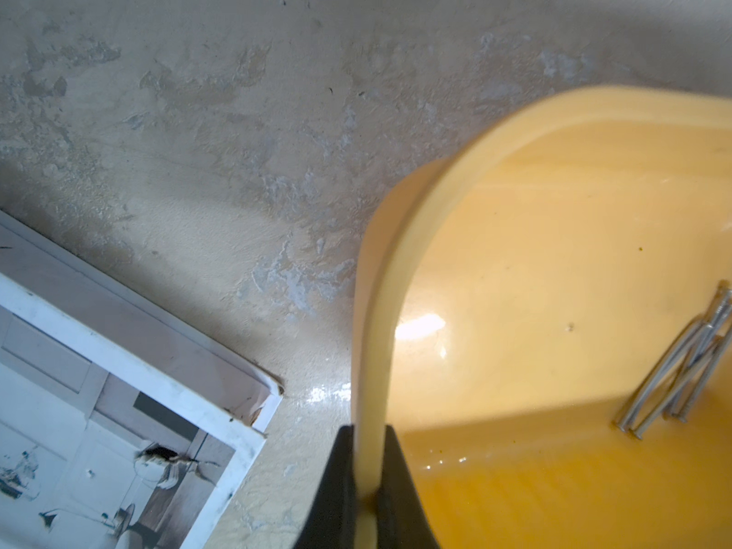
The range from the camera to the spot at (477, 401) is 6.6 in.
Between the spot at (681, 361) and the spot at (675, 201), the one more in the foreground is the spot at (675, 201).
Going straight from the spot at (711, 451) to the spot at (43, 186) covers 15.9 in.
In this image, the depth of the spot at (202, 267) is roughly 7.3 in.
The camera is separated from the spot at (300, 306) by 7.4 in.
From the lens, the spot at (711, 451) is about 6.7 in away.
A straight line from the spot at (681, 361) to the spot at (477, 401) would be 5.2 in long.
